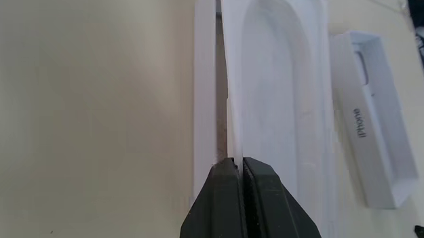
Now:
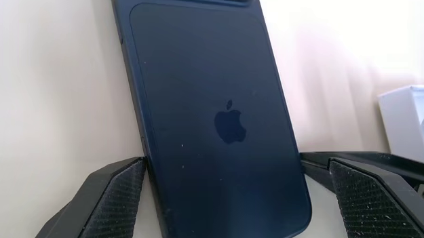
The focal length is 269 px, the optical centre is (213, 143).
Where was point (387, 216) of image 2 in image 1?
on the gripper
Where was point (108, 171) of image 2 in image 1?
on the gripper
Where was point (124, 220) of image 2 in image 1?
on the gripper
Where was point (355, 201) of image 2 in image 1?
on the gripper
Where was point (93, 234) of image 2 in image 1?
on the gripper
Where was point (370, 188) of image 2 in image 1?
on the gripper
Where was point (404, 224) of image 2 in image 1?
on the gripper
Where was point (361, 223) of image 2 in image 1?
on the gripper
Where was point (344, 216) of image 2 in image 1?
on the gripper
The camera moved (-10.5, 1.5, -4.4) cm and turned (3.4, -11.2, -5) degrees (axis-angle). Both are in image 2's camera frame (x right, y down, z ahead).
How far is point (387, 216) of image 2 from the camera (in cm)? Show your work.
In image 1: it moves with the camera, so can't triangulate
Depth ≈ 6.7 cm
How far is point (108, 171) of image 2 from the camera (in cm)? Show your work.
In image 1: it moves with the camera, so can't triangulate
Depth ≈ 7.6 cm
